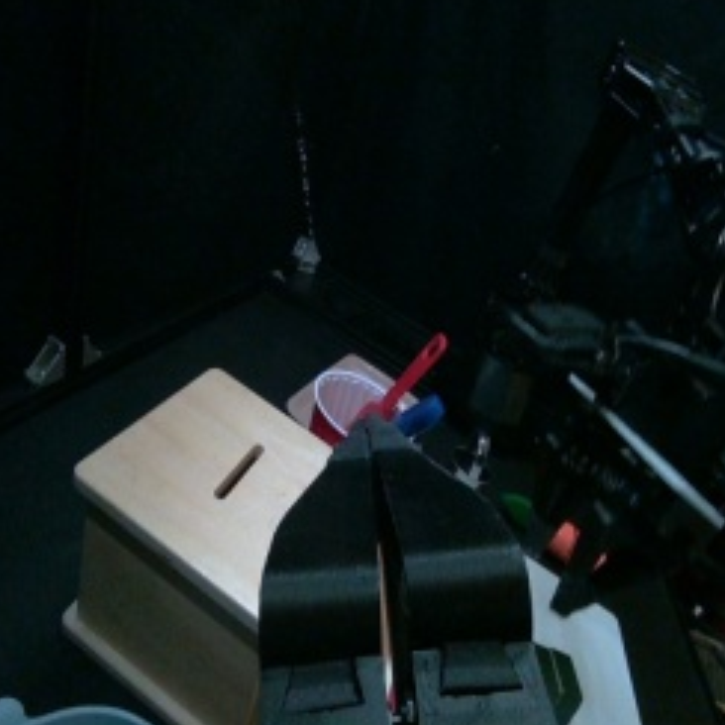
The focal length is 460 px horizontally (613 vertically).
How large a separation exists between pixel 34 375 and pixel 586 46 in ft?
2.773

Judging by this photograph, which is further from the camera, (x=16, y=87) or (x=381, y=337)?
(x=381, y=337)

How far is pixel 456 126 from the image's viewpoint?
83.5 cm

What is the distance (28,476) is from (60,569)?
8.2 cm

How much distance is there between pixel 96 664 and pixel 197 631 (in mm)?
99

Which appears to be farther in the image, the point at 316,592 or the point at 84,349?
the point at 84,349

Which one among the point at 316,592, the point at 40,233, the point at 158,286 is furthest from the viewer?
the point at 158,286

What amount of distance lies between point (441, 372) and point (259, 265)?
0.352 m

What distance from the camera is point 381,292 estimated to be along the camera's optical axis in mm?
956

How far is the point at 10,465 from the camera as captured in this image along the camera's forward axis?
1.256ft

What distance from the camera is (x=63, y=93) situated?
1.249 feet

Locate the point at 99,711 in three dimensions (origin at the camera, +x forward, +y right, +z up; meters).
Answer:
(0.236, -0.139, -0.139)

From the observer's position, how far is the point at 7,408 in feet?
1.322

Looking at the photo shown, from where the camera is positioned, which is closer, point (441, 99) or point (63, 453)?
point (63, 453)

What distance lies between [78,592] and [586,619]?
0.509m

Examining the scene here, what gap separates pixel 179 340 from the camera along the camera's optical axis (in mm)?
595

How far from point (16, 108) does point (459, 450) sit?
0.553 meters

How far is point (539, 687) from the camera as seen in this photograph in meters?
0.068

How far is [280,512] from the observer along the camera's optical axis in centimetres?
29.5

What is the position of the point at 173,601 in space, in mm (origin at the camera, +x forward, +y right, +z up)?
(266, -112, -106)

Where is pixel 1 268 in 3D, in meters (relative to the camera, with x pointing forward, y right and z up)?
(0.379, -0.304, 0.059)

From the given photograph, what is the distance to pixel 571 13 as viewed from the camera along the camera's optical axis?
74.2 cm

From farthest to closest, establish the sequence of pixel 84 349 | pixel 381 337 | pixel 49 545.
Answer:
pixel 381 337
pixel 84 349
pixel 49 545
